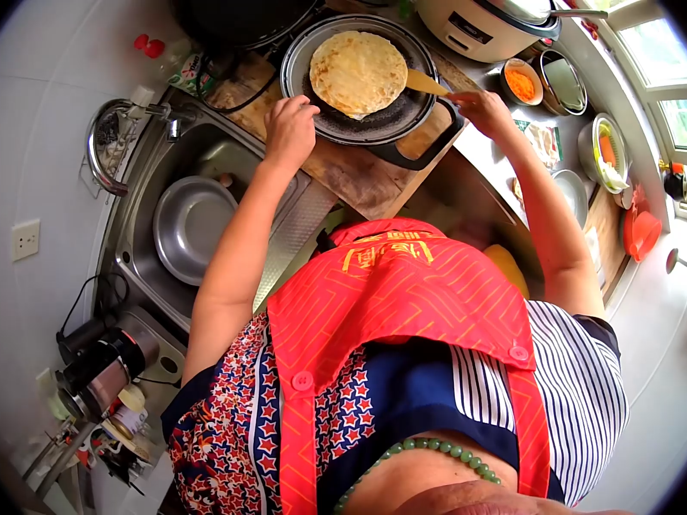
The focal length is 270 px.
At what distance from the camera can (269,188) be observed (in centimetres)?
35.2

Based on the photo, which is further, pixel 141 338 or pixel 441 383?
pixel 141 338

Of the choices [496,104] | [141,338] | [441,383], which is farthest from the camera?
[141,338]

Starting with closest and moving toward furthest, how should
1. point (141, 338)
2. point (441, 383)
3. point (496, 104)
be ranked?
point (441, 383)
point (496, 104)
point (141, 338)

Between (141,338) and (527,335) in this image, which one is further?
(141,338)

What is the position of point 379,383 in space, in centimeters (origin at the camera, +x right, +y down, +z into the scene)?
(2.5, 8.7, 16.8)

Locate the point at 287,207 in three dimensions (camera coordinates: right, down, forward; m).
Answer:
(-0.122, -0.110, 0.564)

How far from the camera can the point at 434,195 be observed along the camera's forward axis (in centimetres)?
134.2

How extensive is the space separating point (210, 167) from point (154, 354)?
24.00 inches

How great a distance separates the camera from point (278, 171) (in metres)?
0.35

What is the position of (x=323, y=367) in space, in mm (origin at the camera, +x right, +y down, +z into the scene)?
(-15, 83, 187)

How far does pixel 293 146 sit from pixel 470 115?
0.963 feet

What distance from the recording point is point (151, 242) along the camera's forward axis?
70.3 centimetres

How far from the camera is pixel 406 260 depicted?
0.730ft

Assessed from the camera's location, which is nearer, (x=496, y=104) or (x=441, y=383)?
(x=441, y=383)

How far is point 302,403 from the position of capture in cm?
16.7

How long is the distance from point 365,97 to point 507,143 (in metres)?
0.28

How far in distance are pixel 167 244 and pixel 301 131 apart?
2.107 ft

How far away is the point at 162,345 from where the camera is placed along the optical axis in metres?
0.61

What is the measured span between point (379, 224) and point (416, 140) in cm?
22.3

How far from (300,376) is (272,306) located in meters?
0.10

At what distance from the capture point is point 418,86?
413mm

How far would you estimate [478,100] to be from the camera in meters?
0.33
